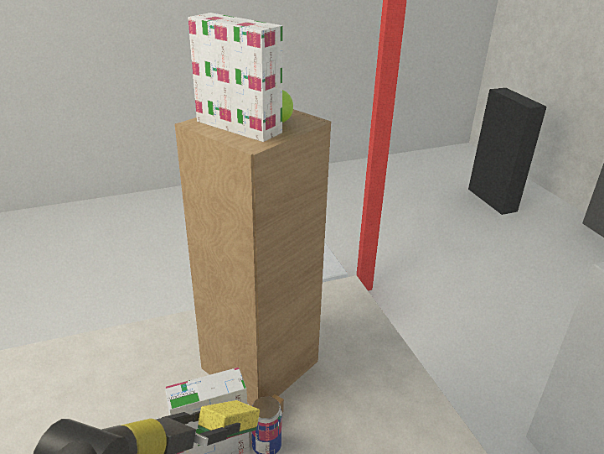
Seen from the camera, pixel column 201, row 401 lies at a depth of 1.08m.
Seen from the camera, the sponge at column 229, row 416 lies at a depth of 0.97m.
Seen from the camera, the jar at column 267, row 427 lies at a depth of 1.14m.
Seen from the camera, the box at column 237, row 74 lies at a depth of 0.96m.
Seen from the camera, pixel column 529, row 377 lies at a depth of 2.29m.
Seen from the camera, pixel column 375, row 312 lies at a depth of 1.63m.
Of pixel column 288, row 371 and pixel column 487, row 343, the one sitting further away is pixel column 487, row 343.
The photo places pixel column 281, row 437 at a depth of 1.20m.
